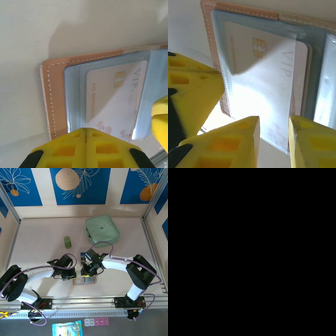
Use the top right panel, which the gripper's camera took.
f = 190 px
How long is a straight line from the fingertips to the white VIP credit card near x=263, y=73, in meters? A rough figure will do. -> 0.03 meters.
